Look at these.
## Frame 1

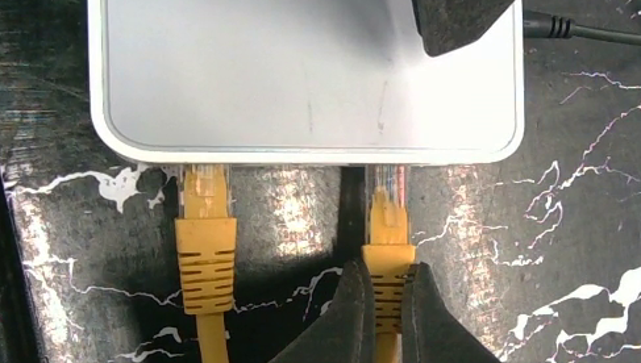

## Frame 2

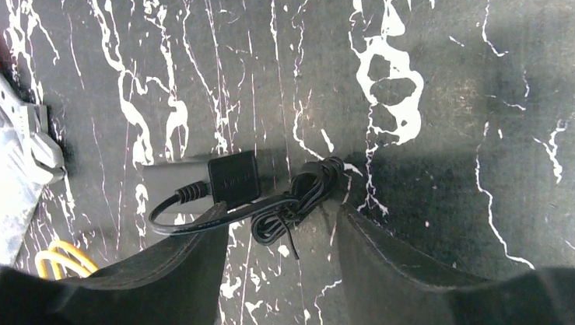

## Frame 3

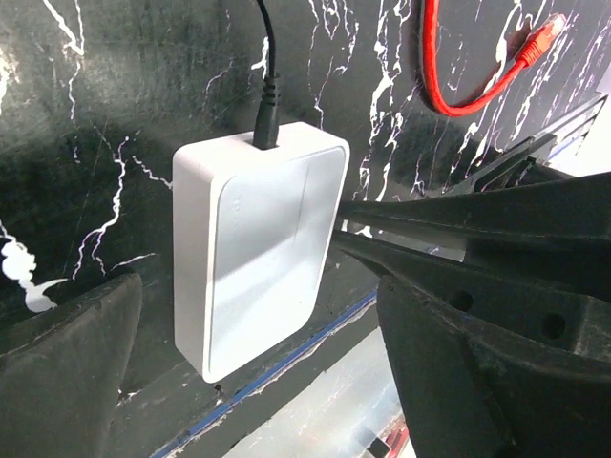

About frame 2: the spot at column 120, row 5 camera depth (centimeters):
21
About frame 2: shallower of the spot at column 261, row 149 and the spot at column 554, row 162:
spot at column 554, row 162
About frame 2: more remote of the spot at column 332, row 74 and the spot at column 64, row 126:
spot at column 64, row 126
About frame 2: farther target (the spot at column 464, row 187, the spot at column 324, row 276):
spot at column 324, row 276
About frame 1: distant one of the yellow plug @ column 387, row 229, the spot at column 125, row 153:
yellow plug @ column 387, row 229
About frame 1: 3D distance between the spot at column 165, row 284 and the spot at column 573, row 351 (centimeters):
13
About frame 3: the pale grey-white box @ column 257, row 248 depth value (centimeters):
15
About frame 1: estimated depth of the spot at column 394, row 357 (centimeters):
13
